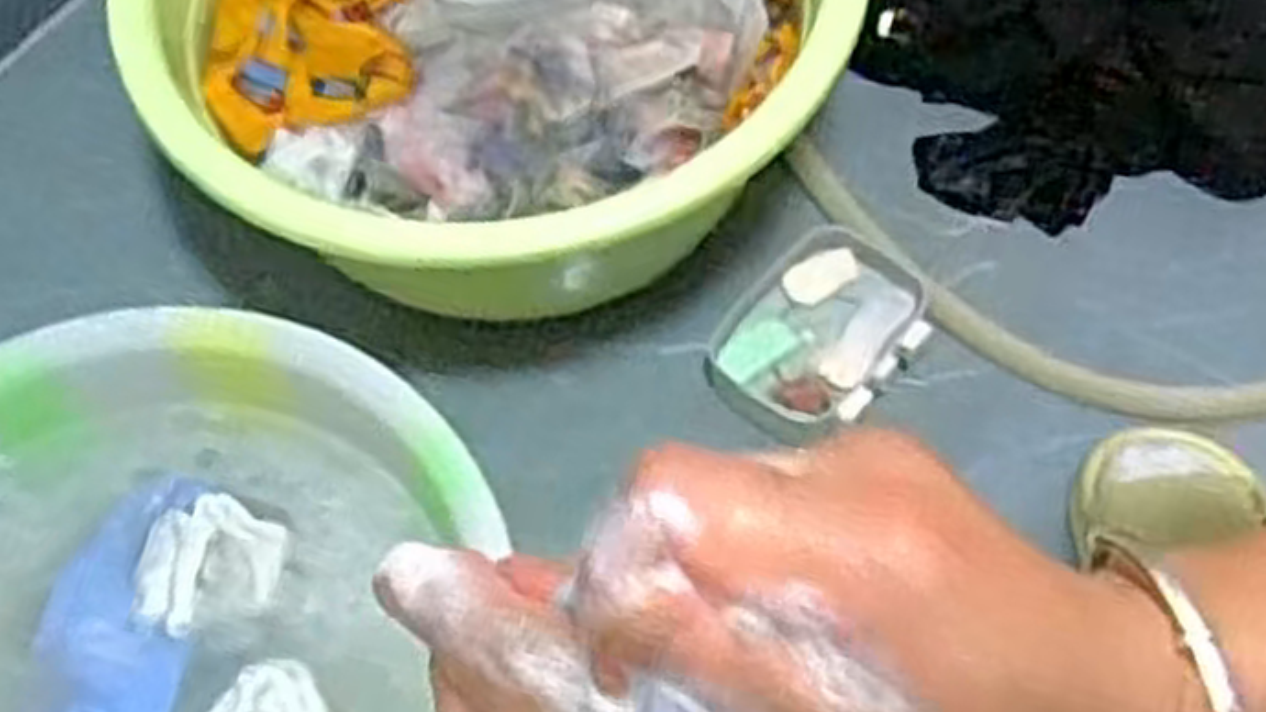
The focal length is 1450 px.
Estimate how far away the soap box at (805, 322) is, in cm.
82.6
